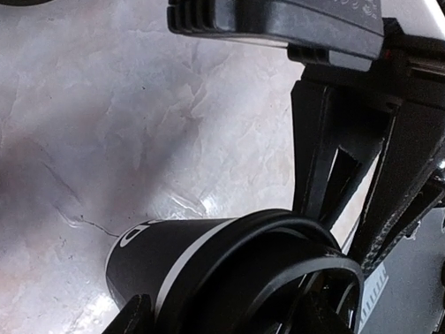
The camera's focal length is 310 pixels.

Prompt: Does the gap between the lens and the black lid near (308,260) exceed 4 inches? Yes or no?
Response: no

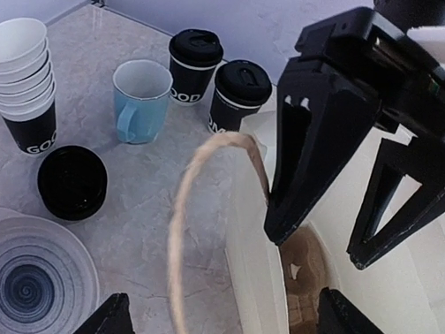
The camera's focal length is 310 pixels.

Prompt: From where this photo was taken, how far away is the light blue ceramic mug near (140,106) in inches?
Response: Roughly 15.2 inches.

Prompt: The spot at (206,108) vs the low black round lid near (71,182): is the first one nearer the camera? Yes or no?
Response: no

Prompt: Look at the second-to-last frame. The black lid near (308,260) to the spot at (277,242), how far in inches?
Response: Roughly 0.5 inches.

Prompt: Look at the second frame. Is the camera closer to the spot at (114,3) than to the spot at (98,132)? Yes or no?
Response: no

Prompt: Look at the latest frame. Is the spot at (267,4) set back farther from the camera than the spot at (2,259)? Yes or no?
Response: yes

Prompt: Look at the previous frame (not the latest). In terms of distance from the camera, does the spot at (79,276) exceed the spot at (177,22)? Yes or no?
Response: yes

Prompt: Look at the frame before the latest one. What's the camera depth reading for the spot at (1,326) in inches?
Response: About 5.2 inches.

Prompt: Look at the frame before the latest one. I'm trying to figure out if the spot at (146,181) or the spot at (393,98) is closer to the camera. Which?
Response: the spot at (393,98)

